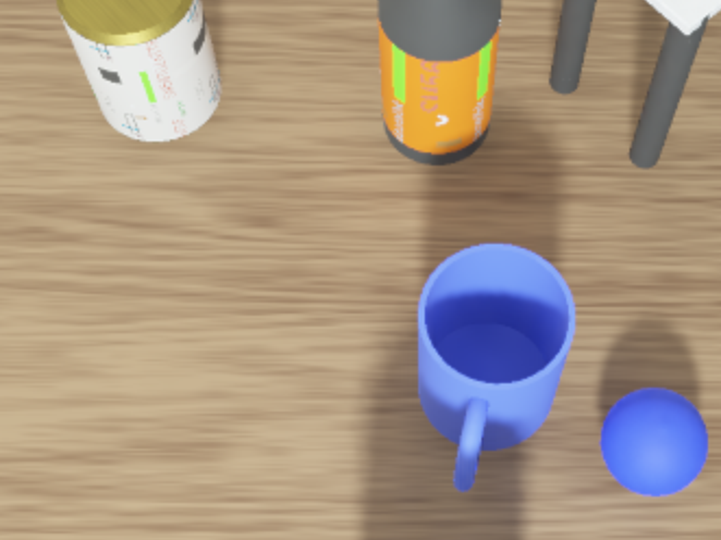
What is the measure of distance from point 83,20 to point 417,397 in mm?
271

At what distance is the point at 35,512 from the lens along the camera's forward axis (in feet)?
2.233

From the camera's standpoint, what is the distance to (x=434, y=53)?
647 mm

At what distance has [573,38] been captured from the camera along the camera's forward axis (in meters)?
0.718

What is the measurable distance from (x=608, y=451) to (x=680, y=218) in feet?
0.555

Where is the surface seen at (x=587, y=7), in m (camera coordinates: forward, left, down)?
(0.691, -0.128, -0.149)

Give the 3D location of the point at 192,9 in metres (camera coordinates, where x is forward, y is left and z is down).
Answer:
(0.687, 0.090, -0.142)

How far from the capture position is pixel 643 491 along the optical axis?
63.8 centimetres

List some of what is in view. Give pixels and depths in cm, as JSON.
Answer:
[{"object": "mug", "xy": [491, 340], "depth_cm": 70.4}, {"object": "bottle", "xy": [438, 35], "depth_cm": 63.5}, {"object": "ball", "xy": [654, 443], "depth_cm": 62.3}, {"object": "can", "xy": [140, 35], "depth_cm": 67.2}]

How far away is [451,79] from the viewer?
670 mm

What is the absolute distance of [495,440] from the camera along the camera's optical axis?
2.184ft

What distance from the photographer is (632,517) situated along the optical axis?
663 mm

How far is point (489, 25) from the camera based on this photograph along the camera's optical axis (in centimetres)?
64.1
